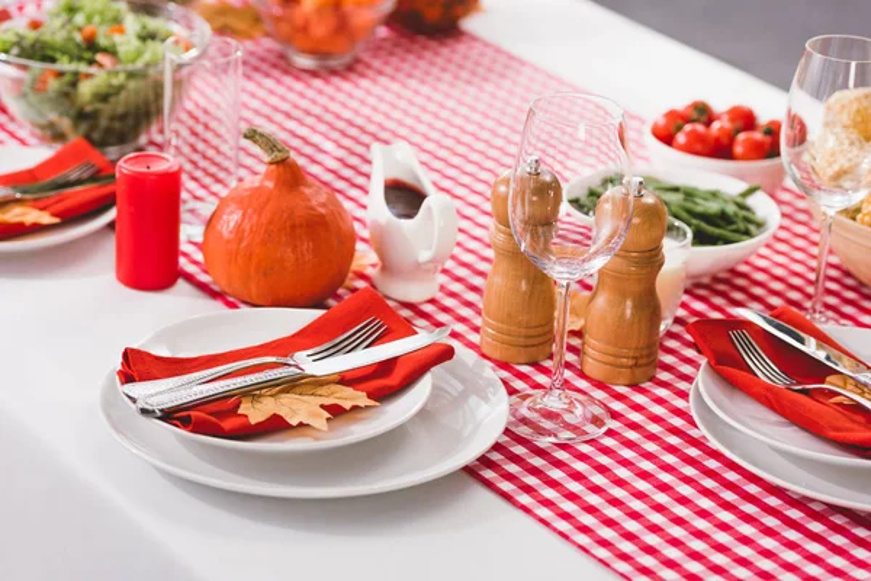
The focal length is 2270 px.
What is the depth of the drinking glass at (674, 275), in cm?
171.7
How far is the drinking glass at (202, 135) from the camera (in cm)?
193.4
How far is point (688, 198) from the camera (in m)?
1.843
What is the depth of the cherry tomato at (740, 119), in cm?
201.9
